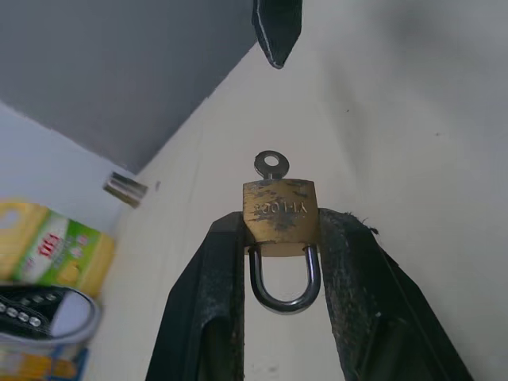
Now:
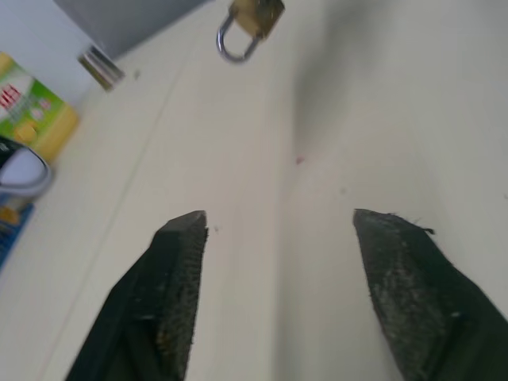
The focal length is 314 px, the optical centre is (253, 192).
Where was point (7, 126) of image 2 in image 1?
[52, 273]
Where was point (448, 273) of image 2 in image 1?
on the gripper
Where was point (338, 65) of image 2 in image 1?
[350, 130]
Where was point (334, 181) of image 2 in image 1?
hidden
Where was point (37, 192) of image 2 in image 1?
[89, 333]
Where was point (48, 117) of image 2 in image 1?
[87, 252]
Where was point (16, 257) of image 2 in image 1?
out of view
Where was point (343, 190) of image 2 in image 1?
hidden
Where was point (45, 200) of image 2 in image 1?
[98, 339]
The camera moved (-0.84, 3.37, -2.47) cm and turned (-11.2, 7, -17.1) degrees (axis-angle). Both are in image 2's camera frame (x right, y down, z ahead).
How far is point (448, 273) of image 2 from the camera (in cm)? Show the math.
In image 1: it moves with the camera, so can't triangulate
Depth ≈ 6.4 cm
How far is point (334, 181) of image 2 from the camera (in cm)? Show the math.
In image 1: hidden, so can't triangulate
Depth ≈ 20.3 cm
